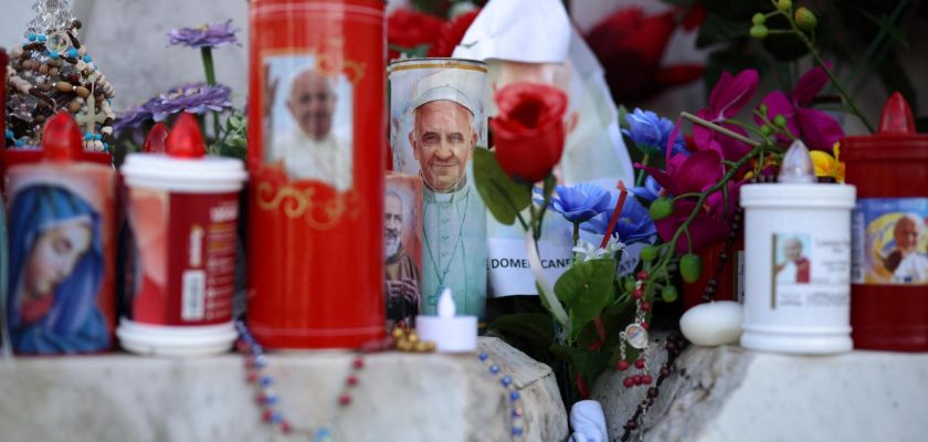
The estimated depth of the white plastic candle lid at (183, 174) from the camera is 0.864 m.
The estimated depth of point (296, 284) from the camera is 0.884 m.
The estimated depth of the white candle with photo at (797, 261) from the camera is 0.924 m.
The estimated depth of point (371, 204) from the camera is 0.903 m.
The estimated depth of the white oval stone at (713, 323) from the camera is 1.003 m.
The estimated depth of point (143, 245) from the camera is 0.874 m.
